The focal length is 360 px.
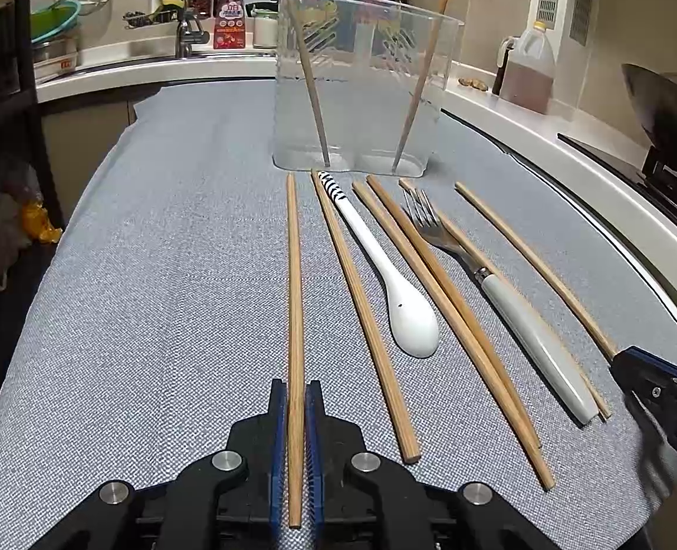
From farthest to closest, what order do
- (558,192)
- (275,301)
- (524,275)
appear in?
(558,192) > (524,275) > (275,301)

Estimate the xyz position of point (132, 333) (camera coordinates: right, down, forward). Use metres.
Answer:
(-0.088, 0.025, 0.137)

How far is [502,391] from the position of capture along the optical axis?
13.9cm

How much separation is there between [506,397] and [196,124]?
419mm

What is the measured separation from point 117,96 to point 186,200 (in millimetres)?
587

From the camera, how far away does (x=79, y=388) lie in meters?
0.11

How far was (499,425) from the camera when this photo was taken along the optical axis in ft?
0.43

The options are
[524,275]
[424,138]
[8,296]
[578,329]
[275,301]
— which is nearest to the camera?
[275,301]

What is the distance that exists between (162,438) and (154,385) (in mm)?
24

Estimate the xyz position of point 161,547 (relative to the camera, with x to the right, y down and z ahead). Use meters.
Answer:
(-0.029, 0.046, 0.043)

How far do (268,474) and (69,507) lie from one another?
7.4 cm

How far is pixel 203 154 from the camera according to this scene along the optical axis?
0.31m

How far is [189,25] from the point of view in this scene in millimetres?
843

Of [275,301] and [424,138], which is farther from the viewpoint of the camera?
[424,138]

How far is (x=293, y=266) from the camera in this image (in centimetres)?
19.0

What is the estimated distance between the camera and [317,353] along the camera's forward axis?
148 mm

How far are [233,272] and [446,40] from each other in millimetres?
259

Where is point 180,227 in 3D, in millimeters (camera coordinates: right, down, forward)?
(-95, -30, 206)

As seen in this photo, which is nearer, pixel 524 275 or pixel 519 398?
pixel 519 398

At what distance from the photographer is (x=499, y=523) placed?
54 millimetres

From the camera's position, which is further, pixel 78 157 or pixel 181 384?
pixel 78 157

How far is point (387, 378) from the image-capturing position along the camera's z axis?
13.8 centimetres

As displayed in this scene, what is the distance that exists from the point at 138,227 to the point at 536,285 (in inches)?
10.18
